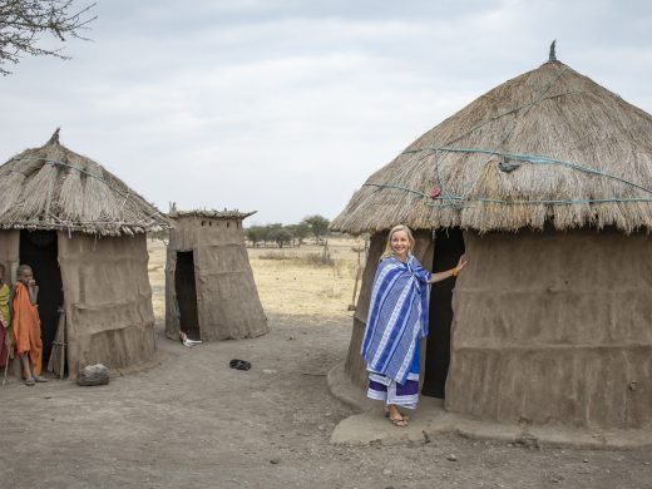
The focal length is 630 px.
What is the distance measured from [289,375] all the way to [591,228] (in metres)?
4.56

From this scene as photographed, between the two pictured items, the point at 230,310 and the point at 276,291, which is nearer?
the point at 230,310

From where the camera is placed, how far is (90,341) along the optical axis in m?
8.20

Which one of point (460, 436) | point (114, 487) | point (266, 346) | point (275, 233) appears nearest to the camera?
point (114, 487)

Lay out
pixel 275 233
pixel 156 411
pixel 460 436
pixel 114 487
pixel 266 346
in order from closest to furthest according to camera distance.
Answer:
pixel 114 487 → pixel 460 436 → pixel 156 411 → pixel 266 346 → pixel 275 233

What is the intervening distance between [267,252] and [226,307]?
27.2 m

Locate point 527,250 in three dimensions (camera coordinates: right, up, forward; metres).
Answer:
(1.93, -0.05, 5.96)

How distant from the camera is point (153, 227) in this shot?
8.89 metres

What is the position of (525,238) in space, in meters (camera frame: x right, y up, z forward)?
(1.91, 0.05, 5.95)

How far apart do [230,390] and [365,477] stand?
3.35 m

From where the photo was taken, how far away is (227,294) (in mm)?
11289

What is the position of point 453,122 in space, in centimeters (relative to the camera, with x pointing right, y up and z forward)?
(152, 146, 745)

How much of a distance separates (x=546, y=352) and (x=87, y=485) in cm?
403

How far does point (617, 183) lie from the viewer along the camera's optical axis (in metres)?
5.78

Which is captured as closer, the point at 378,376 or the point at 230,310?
the point at 378,376

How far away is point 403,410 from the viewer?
6.09 meters

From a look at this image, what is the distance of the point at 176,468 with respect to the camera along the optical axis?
506 cm

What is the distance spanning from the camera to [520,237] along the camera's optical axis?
19.6 feet

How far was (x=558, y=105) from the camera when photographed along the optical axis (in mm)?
6909

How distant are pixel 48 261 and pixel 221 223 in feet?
9.85

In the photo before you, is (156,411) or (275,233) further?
(275,233)

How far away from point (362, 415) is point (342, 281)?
14.9 meters

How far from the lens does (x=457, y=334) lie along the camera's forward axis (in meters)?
5.98
